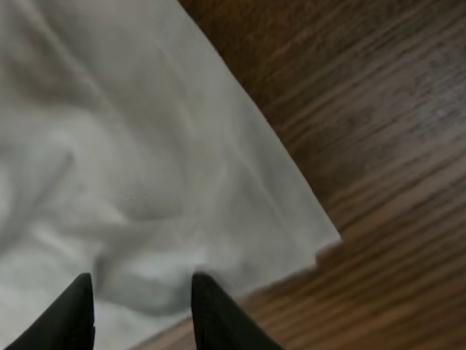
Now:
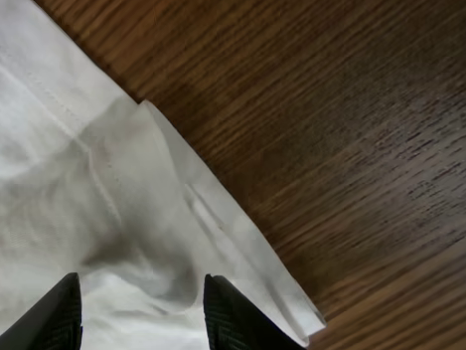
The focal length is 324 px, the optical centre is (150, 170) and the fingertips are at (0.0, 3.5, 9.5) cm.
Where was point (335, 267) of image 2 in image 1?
[350, 163]
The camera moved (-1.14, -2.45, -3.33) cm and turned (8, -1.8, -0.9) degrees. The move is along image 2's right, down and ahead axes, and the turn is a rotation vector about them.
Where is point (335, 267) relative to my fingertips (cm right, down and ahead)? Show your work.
In image 1: (350, 163)
Lens distortion: small
Without the rotation = (350, 163) rotated by (-8, 1.8, 0.9) degrees = (366, 212)
Parallax in y = 212 - 267 = -55 px
Pixels from centre = 212 - 170 = 42 px
Depth = (focal length * move down - pixels from centre * move ahead) / parallax = (324 * (-2.45) - 42 * (-3.33)) / (-55) = (-793.8 - (-139.86)) / (-55) = -653.94 / (-55) = 11.9 cm
Right of the camera = (x - centre x) * depth / focal length = (335 - 150) * 11.9 / 324 = 6.8 cm
Down from the camera = (y - centre y) * depth / focal length = (267 - 170) * 11.9 / 324 = 3.6 cm
From the fingertips = (right, down, depth) - fingertips = (6.8, 3.6, 11.9) - (0.0, 3.5, 9.5) = (6.8, 0.1, 2.4) cm
Would the fingertips close on that exact spot? no
